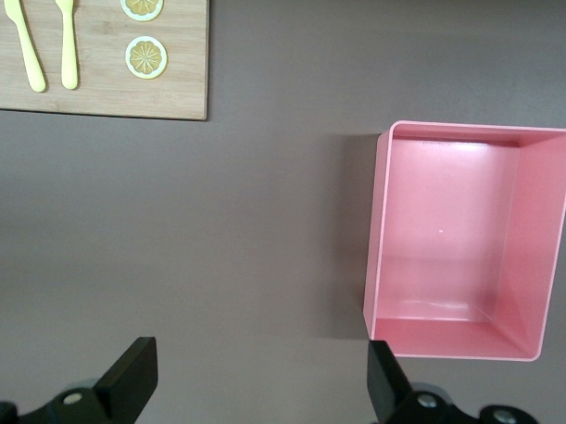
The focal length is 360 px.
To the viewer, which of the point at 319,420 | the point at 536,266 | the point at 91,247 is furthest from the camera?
the point at 319,420

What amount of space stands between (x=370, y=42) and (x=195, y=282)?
455 millimetres

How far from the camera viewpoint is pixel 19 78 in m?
0.523

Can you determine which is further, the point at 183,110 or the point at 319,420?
the point at 319,420

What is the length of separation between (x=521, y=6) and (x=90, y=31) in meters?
0.614

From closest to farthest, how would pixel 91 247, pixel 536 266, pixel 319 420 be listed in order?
pixel 536 266, pixel 91 247, pixel 319 420

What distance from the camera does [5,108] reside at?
54.5cm

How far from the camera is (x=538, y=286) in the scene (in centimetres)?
49.1

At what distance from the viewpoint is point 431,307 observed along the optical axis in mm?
583

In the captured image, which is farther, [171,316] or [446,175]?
[171,316]

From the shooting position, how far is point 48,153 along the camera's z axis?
21.86 inches

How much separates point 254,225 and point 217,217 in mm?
60

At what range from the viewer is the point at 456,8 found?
0.507 m

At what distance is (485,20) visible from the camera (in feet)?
1.669

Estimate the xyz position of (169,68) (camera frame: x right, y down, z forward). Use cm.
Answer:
(-16.2, -20.5, 51.6)

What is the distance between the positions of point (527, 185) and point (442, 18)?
0.274 meters

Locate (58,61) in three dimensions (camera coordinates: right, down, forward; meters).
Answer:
(-0.321, -0.216, 0.517)

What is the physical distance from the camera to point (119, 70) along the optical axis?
0.518m

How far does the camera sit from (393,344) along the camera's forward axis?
520 mm

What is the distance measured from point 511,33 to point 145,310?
70.4 centimetres

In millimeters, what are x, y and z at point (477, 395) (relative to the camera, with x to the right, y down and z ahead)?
(335, 317, 602)

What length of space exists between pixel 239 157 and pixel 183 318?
0.280m

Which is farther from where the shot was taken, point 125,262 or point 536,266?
point 125,262
